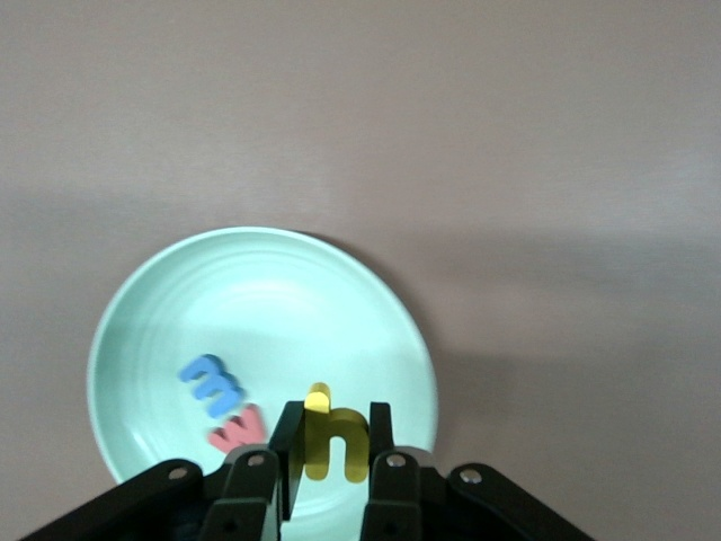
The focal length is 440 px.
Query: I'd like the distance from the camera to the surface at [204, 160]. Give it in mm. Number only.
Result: 258
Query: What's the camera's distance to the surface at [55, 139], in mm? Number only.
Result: 263
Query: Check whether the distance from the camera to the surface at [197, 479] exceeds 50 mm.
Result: yes
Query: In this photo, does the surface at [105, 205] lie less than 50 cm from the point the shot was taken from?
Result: yes
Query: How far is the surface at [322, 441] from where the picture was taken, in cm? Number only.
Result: 14.9
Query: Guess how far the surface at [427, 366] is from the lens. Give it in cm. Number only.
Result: 23.4
